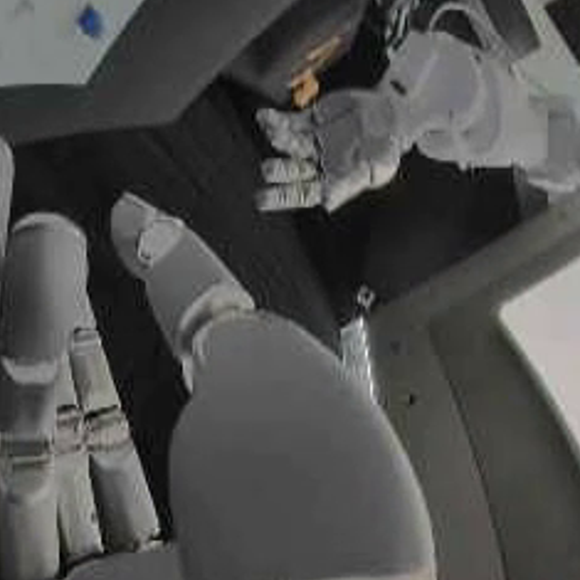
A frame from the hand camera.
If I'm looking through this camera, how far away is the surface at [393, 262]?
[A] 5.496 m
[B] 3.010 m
[B]
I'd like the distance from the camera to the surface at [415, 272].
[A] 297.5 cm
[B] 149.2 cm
[A]
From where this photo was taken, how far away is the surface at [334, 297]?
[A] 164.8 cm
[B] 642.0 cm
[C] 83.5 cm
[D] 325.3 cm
[D]
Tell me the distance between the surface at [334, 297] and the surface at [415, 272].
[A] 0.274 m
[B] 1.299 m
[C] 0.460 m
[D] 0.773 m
[D]
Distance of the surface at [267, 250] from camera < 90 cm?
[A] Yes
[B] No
[B]
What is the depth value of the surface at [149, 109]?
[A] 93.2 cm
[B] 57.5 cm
[B]
